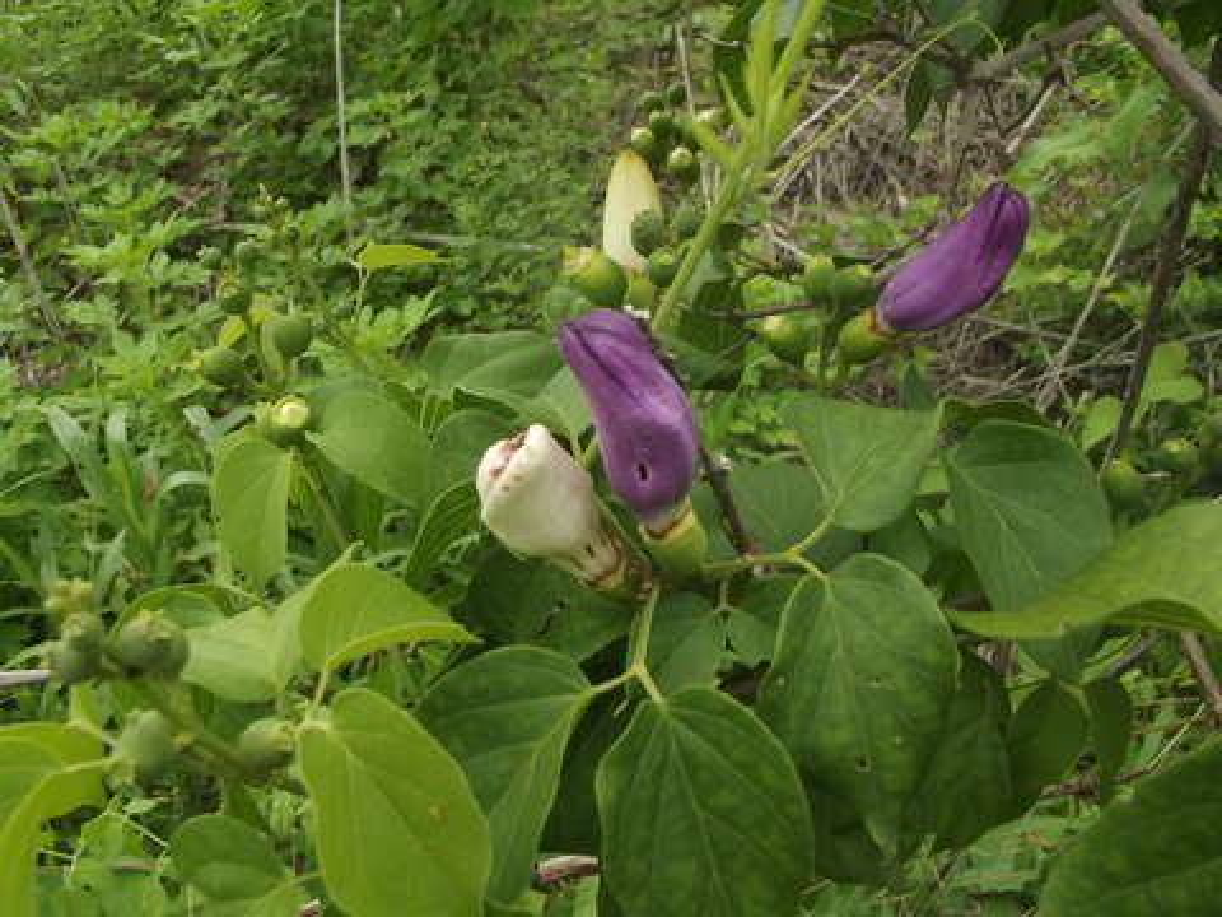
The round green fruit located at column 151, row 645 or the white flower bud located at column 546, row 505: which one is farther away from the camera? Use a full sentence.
Of the round green fruit located at column 151, row 645 and the white flower bud located at column 546, row 505, the one farther from the camera is the white flower bud.

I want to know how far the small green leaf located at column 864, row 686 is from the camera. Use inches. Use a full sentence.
In camera coordinates, the small green leaf located at column 864, row 686 has a depth of 11 inches.

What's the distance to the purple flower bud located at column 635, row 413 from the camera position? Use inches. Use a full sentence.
The purple flower bud located at column 635, row 413 is at a depth of 11 inches.

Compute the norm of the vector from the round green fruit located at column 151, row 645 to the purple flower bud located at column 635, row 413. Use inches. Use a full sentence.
In the real scene, the round green fruit located at column 151, row 645 and the purple flower bud located at column 635, row 413 are separated by 3 inches, point to point.

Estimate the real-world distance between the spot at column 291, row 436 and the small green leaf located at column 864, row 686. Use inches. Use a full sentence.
Measured point to point, the spot at column 291, row 436 and the small green leaf located at column 864, row 686 are 5 inches apart.

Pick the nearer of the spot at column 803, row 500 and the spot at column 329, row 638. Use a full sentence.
In the depth comparison of the spot at column 803, row 500 and the spot at column 329, row 638, the closer one is the spot at column 329, row 638.

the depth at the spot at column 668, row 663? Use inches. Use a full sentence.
The depth of the spot at column 668, row 663 is 12 inches.

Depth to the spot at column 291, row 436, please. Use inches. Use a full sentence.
The photo places the spot at column 291, row 436 at a depth of 13 inches.

